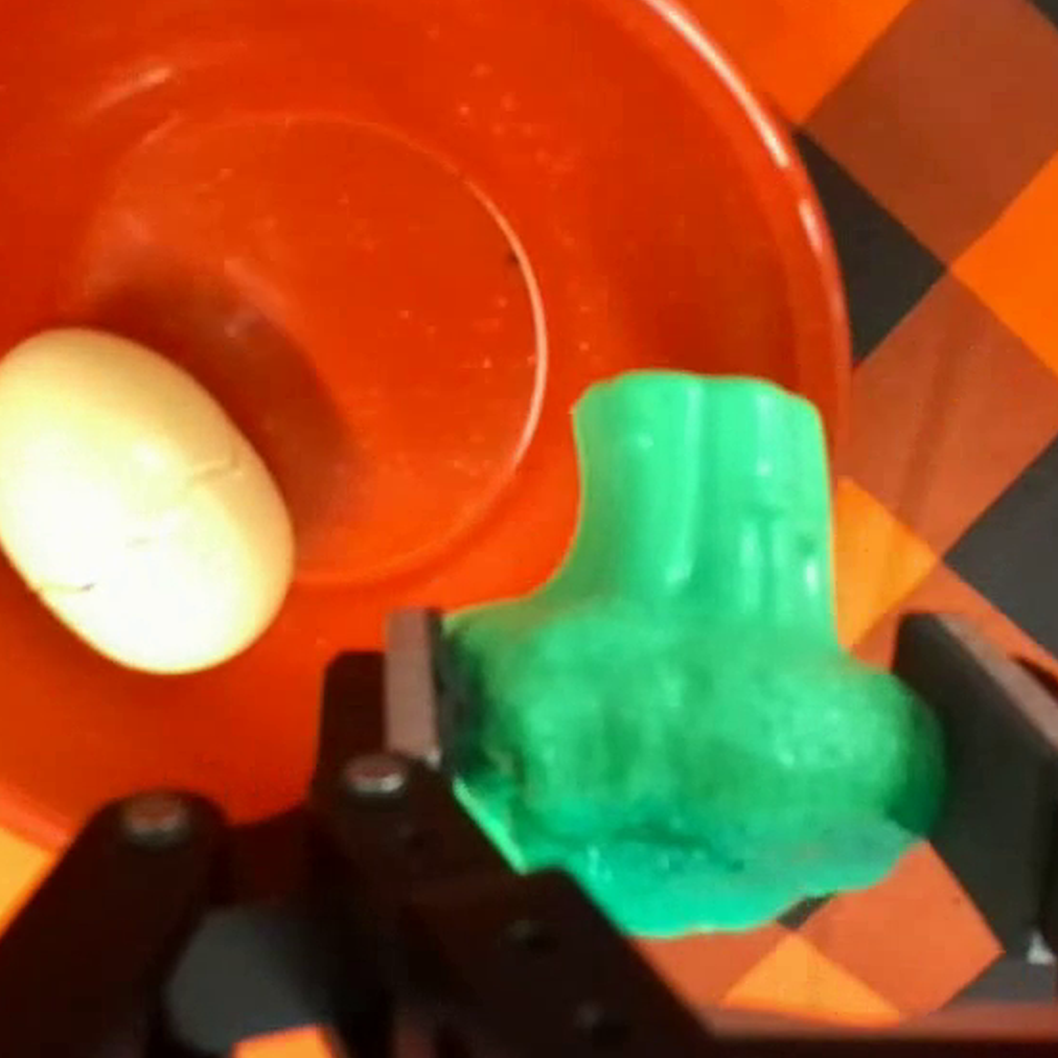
How wide is the cream egg, for grasping purposes? Report lengths in inches. Leave out the unit. 1.7
What would the cream egg measure tip to tip? Report lengths in inches. Leave out the unit. 2.5
How do the cream egg and the green broccoli compare, which is closer to the camera? green broccoli
Tell me how far it is between the green broccoli @ (696, 673) and the orange bowl @ (332, 232). Report lengths in inches. Leave out the unit. 5.6
